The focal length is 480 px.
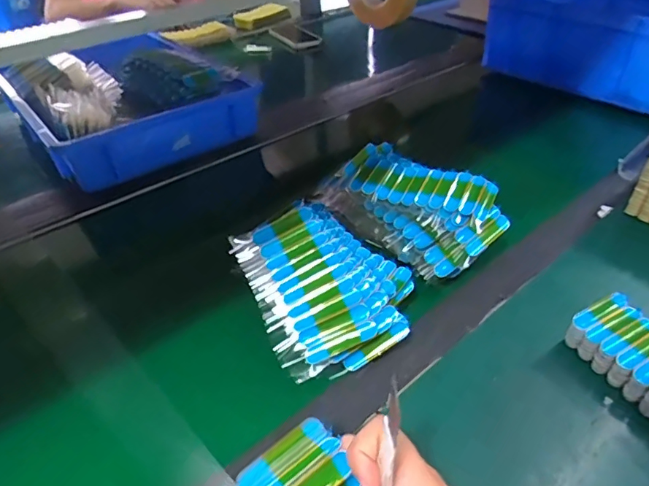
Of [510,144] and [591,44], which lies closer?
[591,44]

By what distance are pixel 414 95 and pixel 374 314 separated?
75.8 cm

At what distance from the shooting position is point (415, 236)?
19.09 inches

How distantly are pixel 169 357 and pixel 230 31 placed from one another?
952mm

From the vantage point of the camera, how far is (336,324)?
0.403 m

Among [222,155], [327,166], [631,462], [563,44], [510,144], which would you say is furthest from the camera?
[327,166]

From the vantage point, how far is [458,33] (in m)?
1.246

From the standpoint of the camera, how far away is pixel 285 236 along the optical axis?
18.42 inches

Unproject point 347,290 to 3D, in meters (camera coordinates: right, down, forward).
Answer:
(0.021, 0.040, 0.417)

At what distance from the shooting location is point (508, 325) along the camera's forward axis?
0.454 meters

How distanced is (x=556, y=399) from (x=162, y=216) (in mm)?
658

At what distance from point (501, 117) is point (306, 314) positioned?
0.805 m

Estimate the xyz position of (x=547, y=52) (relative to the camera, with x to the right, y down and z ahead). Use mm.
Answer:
(418, -358, 877)

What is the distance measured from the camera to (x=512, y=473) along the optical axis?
13.67 inches

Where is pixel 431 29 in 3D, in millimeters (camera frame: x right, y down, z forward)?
(292, -580, 1289)

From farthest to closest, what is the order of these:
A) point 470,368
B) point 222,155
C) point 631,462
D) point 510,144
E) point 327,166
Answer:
point 327,166, point 510,144, point 222,155, point 470,368, point 631,462

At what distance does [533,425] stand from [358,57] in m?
1.199

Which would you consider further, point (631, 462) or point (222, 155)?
point (222, 155)

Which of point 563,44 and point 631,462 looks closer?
point 631,462

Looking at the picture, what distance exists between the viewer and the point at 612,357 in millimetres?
388

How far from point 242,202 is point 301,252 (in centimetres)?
45.4

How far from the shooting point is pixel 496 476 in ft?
1.139

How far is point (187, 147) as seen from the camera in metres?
0.703
